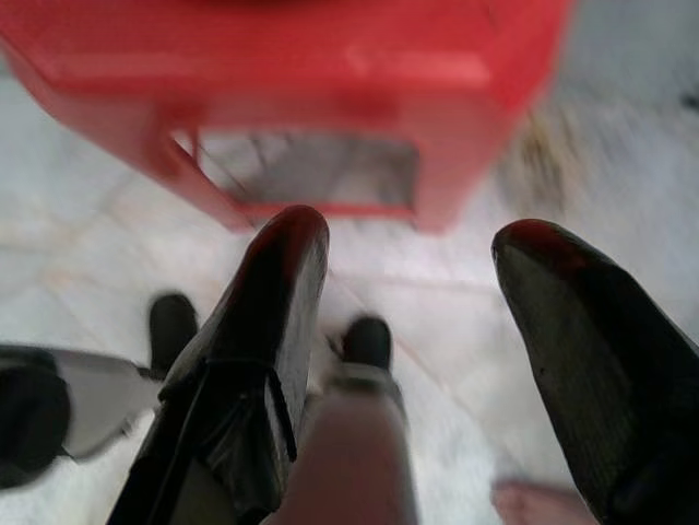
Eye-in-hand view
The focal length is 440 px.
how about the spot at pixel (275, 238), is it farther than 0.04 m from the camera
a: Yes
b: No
a

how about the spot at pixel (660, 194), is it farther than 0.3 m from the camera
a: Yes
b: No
a

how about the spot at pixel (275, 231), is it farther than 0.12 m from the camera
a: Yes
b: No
b

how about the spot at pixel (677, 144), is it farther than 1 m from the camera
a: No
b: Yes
a

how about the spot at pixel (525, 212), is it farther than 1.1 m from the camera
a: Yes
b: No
b

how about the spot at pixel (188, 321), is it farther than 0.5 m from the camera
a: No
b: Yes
b

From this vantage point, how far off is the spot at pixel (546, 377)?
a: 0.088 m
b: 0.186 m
a

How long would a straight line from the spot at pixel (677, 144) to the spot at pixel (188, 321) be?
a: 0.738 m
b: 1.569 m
a

